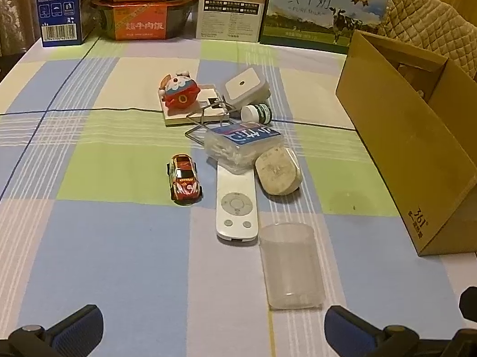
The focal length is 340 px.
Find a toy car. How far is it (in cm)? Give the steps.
Location: (184, 177)
Edge pixels: (169, 181), (196, 177)
Span in the image = sqrt((196 - 169)^2 + (181 - 177)^2) = 27 px
Actual span: about 2.9 cm
Distance = focal length * actual span / span in the image = 340 * 2.9 / 27 = 36.5 cm
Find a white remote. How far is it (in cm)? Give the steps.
Location: (237, 206)
Edge pixels: (217, 202), (255, 202)
Span in the image = 255 - 217 = 38 px
Actual span: about 3.9 cm
Distance = focal length * actual span / span in the image = 340 * 3.9 / 38 = 34.9 cm
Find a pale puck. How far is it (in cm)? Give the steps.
Location: (278, 172)
Edge pixels: (271, 149), (287, 195)
Span in the image = sqrt((287 - 271)^2 + (195 - 149)^2) = 49 px
Actual span: about 5.3 cm
Distance = focal length * actual span / span in the image = 340 * 5.3 / 49 = 36.8 cm
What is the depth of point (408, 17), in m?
0.65
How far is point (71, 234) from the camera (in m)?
0.31
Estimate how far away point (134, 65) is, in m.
0.53
